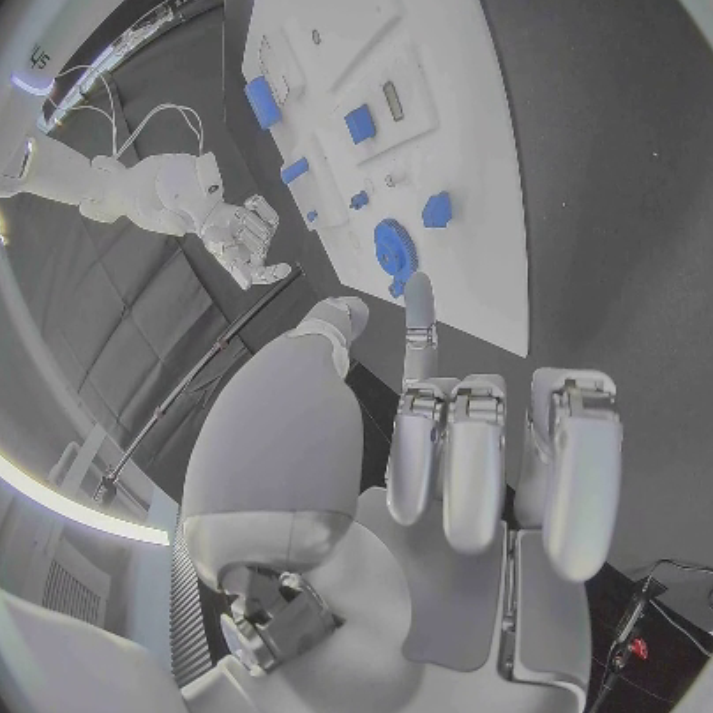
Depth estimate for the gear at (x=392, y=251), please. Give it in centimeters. Looks like 24.2 cm.
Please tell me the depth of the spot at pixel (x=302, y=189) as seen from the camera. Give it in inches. Around 13.8 in.
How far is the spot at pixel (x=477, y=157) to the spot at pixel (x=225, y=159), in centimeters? approx 113.7 cm
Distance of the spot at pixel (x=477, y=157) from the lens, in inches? Approximately 4.8 in.
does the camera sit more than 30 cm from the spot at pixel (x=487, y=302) Nope
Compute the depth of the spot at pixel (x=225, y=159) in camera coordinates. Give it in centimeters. Approximately 83.3 cm.
